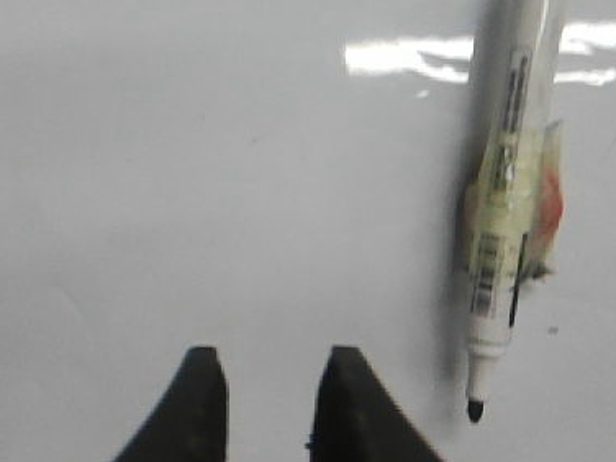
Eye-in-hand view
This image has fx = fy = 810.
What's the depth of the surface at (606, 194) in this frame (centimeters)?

25.6 cm.

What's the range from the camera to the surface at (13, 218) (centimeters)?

25.2 cm.

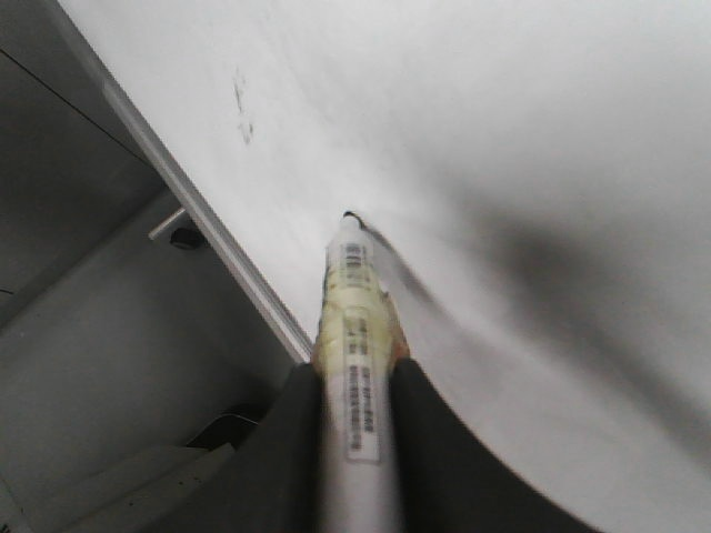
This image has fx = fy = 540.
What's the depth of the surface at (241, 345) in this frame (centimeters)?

118.9 cm.

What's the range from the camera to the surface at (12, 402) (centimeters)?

129.1 cm.

